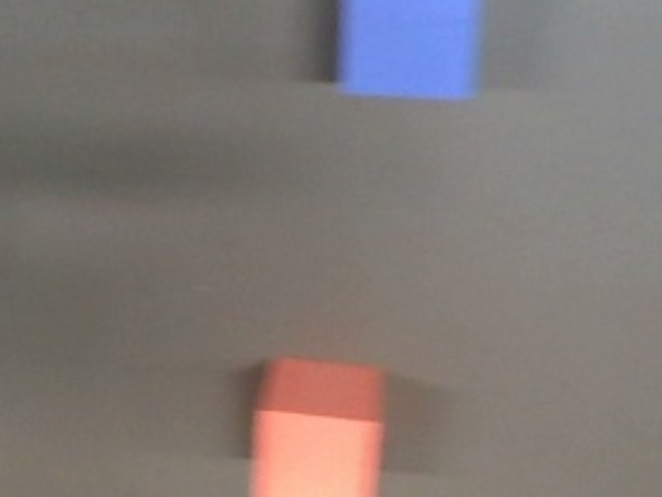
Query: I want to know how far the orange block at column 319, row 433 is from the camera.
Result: Somewhere near 0.520 m.
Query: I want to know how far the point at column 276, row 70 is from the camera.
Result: Somewhere near 0.500 m.
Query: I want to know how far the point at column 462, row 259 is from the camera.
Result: Somewhere near 0.535 m.
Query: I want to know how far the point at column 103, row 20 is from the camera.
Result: Somewhere near 0.497 m.
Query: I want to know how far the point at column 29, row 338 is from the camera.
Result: Somewhere near 0.582 m.
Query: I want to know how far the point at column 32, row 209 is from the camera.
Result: Somewhere near 0.547 m.
